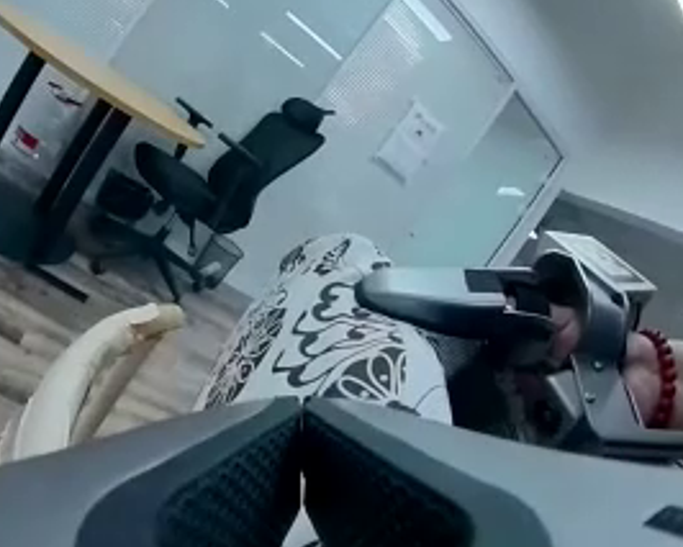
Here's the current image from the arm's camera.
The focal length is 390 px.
Question: depth check: the point at (532, 145) vs the point at (614, 229), which is farther
Answer: the point at (614, 229)

Question: What's the distance to the point at (191, 353) from the camera position? In metres, please. A rough figure will do.
Answer: 1.6 m

Question: Answer this for the image: the point at (630, 111) closer to the camera than the point at (98, 399)? Answer yes or no.
Answer: no

